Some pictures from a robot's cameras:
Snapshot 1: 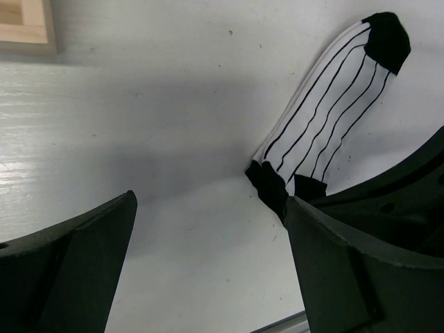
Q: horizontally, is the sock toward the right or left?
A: right
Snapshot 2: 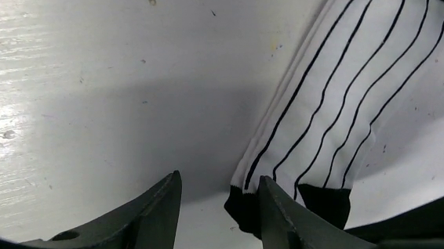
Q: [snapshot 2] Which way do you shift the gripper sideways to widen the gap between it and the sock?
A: left
